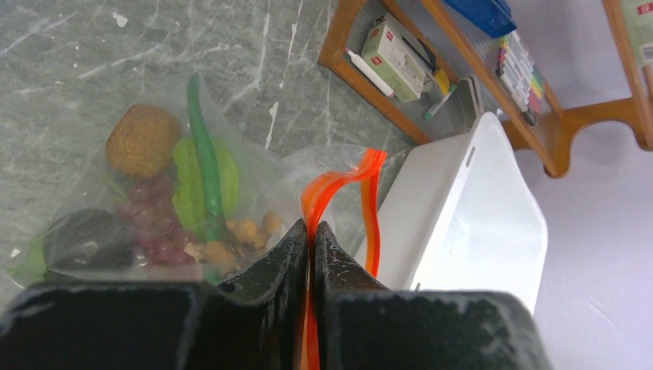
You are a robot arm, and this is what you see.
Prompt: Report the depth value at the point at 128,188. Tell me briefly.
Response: 31.7 cm.

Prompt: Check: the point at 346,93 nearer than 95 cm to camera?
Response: yes

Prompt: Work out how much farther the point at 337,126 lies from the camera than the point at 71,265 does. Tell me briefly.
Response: By about 20.0 cm.

